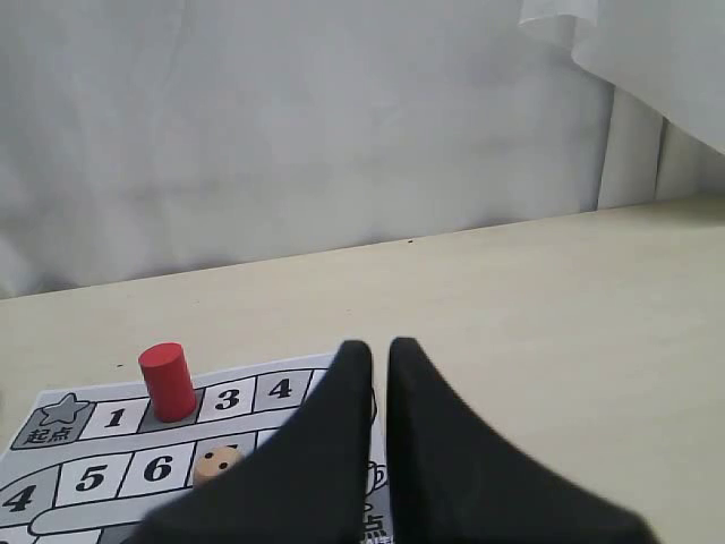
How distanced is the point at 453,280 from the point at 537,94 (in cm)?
26.9

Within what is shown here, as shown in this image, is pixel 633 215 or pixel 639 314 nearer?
pixel 639 314

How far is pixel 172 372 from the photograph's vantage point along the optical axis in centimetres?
44.2

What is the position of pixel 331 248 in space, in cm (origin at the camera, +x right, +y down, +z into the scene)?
(-4.0, -0.2, 75.1)

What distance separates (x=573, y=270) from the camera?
625 millimetres

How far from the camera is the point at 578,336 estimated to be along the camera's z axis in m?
0.508

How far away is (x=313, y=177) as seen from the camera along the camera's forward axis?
70.9cm

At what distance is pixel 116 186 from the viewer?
68.2 centimetres

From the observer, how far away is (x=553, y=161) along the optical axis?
2.445 ft

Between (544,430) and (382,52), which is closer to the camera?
(544,430)

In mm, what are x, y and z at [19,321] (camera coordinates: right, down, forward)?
(-391, 81, 645)

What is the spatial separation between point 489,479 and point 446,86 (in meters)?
0.668

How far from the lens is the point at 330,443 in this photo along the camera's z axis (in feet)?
0.245

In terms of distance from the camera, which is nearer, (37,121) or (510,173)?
(37,121)

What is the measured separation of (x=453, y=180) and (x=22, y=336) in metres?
0.537

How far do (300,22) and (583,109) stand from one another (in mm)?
373

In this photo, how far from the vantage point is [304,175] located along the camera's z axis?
2.318 feet

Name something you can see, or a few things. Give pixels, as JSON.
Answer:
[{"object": "die", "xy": [218, 465]}]
